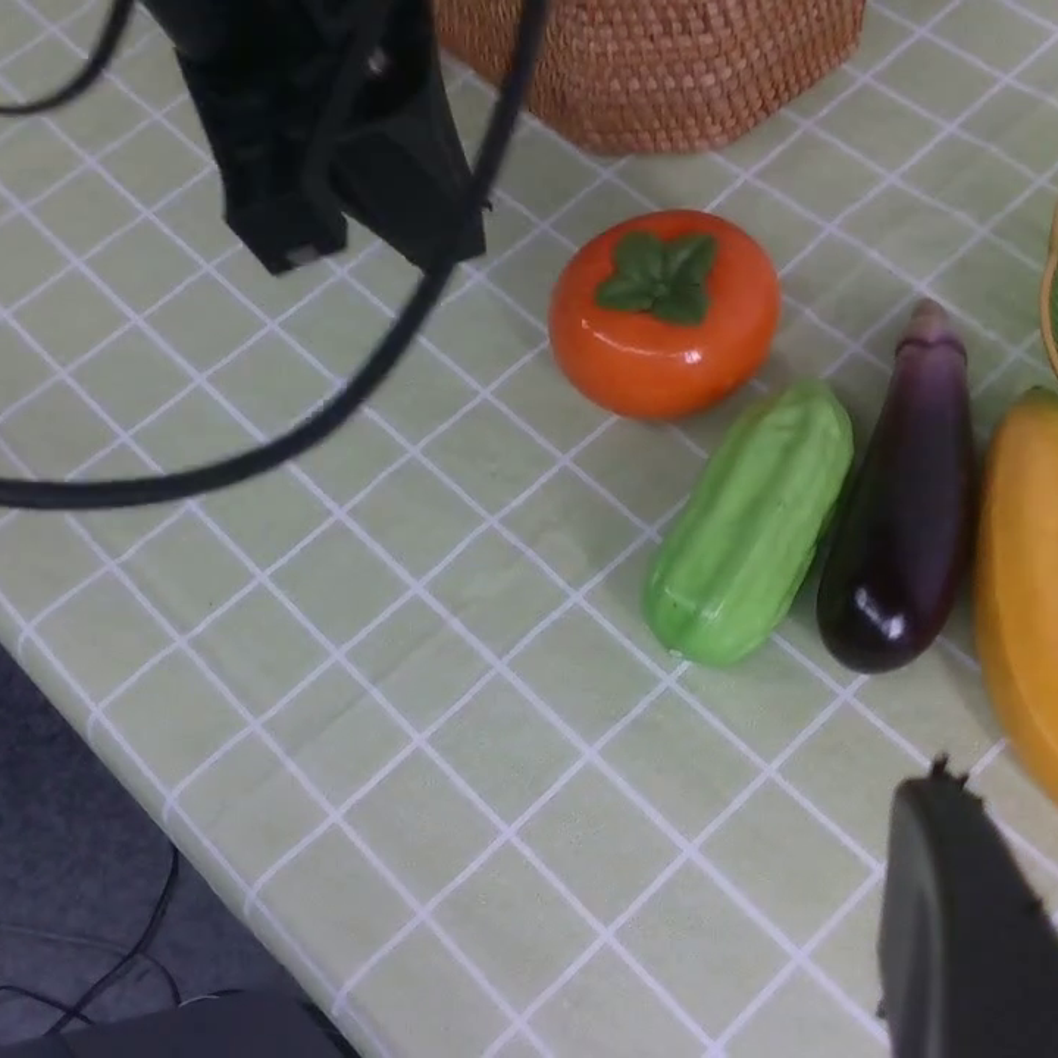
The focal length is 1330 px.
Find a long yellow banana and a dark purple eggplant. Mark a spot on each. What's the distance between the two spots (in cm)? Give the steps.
Long yellow banana: at (1032, 588), depth ≈ 44.5 cm
Dark purple eggplant: at (907, 500), depth ≈ 46.3 cm
Difference across the image ≈ 4.7 cm
Depth difference = 46.3 - 44.5 = 1.8 cm
Total distance = √(difference across the image² + depth difference²) = √(4.7² + 1.8²) = 5.0 cm
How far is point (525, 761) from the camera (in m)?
0.471
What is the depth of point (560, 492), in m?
0.523
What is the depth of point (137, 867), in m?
1.267
